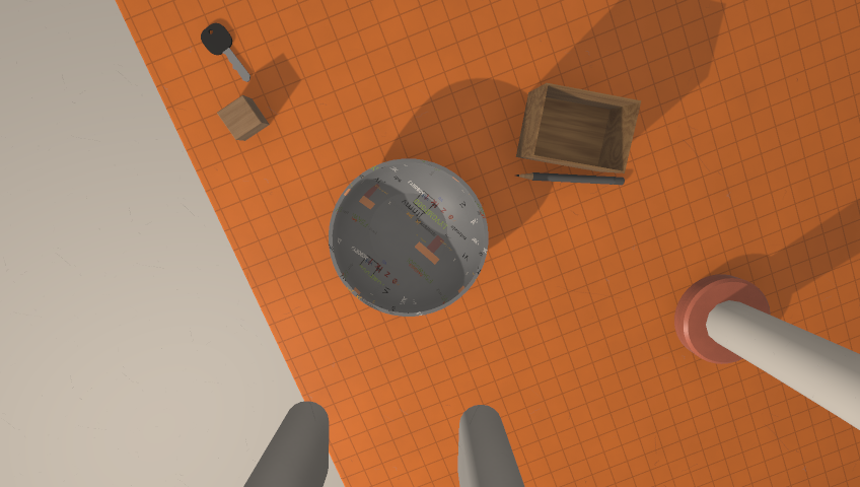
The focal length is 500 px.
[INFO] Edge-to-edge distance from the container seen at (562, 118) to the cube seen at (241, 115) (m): 0.234 meters
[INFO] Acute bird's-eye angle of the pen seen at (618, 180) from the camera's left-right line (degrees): 3 degrees
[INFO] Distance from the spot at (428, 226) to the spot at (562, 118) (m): 0.164 meters
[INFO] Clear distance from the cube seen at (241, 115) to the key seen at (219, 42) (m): 0.015 meters
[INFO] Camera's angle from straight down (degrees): 10 degrees
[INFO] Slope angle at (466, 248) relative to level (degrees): 48 degrees
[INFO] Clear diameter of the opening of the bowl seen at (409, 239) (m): 0.134 meters
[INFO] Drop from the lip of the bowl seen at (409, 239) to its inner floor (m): 0.046 meters
